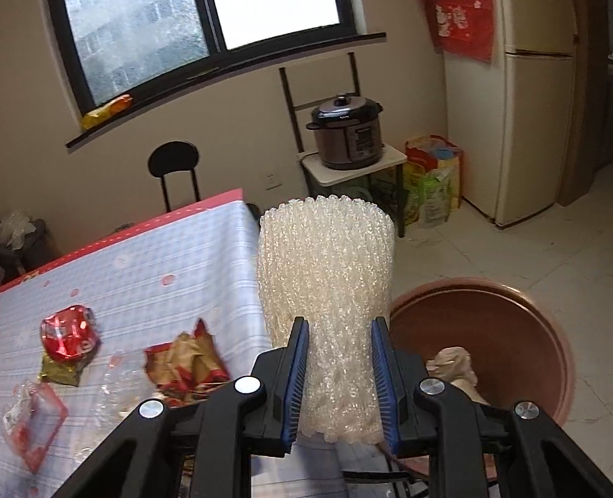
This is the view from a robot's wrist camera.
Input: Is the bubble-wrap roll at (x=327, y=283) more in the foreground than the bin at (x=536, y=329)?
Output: Yes
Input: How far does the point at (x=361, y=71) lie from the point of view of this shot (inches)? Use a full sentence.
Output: From the lens, the point at (x=361, y=71) is about 53.6 in away.
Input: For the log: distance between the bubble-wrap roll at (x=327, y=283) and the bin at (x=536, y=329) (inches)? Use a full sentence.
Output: The 3D distance between the bubble-wrap roll at (x=327, y=283) and the bin at (x=536, y=329) comes to 13.5 in.
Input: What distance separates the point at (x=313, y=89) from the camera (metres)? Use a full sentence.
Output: In camera coordinates, the point at (x=313, y=89) has a depth of 1.363 m.
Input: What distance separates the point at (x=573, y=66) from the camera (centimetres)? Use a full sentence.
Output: The camera sees the point at (x=573, y=66) at a depth of 89.5 cm.
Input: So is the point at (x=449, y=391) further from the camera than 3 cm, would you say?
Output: Yes
